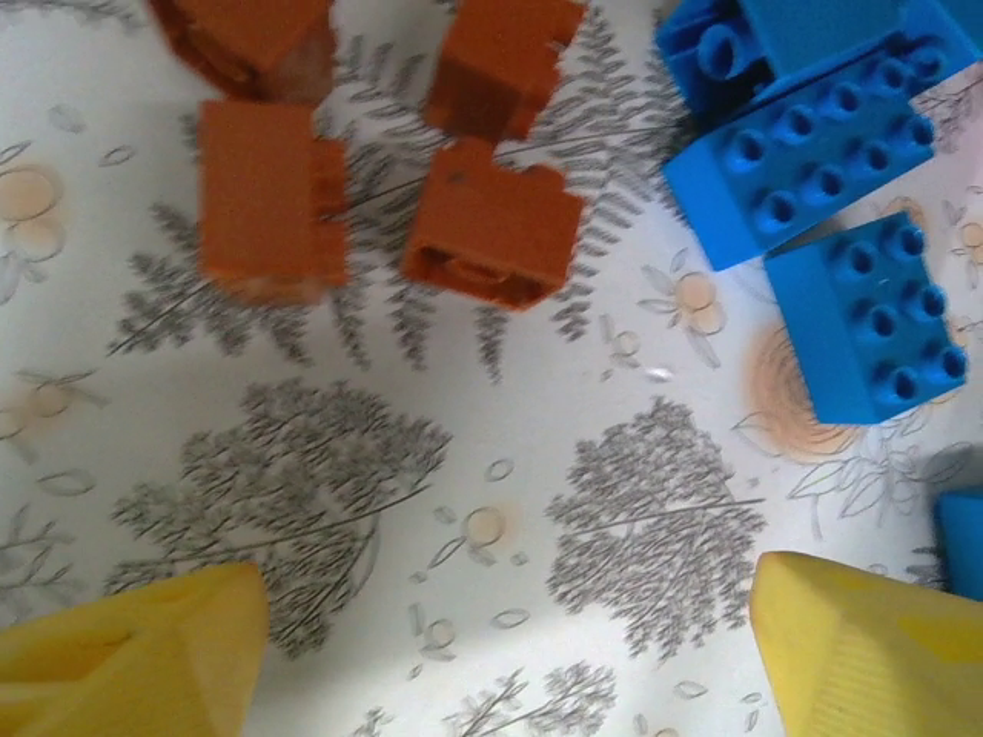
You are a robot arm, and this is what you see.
Seen in this image, does the orange brick located at (x=261, y=49) lie left or right of the gripper? -> Left.
To bring the orange brick located at (x=261, y=49) to the orange-brown brick located at (x=493, y=238), should the robot move it toward the left or the right side of the image? -> Right.
Which way, up or down in the image, would the orange-brown brick located at (x=493, y=238) have to slide to end up at the orange brick located at (x=261, y=49)? -> Up.
